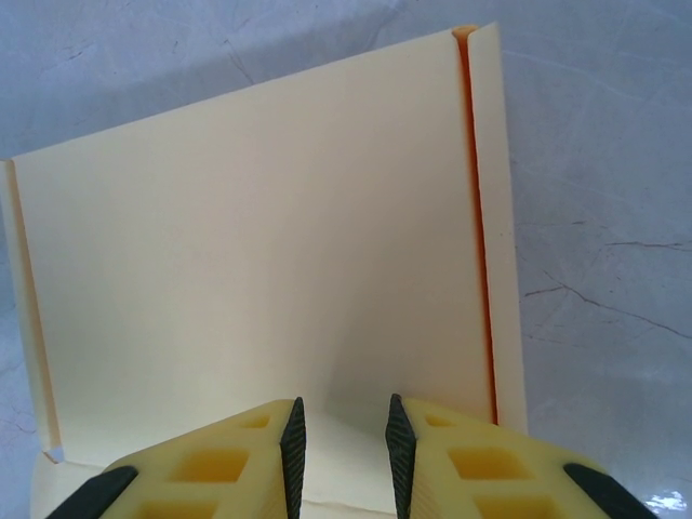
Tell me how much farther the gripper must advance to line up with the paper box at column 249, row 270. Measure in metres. 0.024
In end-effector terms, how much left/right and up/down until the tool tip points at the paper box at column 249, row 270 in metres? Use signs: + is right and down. [-0.024, -0.025]
